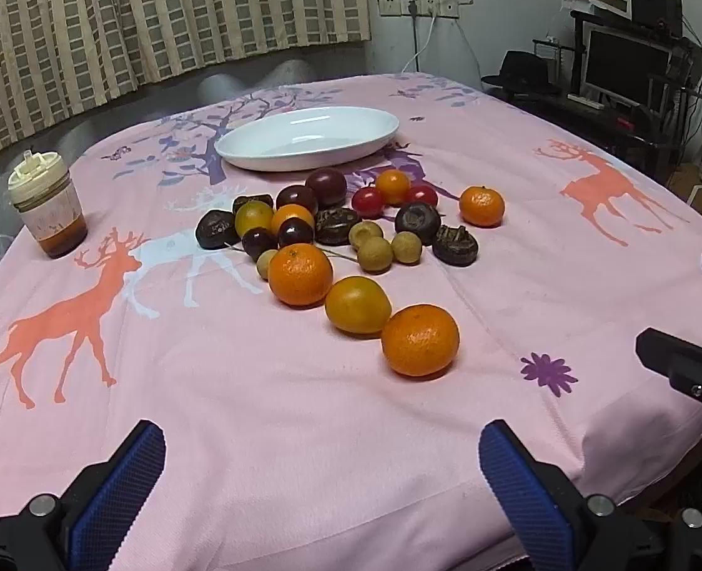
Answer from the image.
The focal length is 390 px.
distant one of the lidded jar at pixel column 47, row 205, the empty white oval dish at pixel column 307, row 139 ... the empty white oval dish
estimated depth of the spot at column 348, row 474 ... 0.16 m
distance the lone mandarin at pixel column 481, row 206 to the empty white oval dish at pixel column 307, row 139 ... 0.33 m
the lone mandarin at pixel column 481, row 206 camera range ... 0.33 m
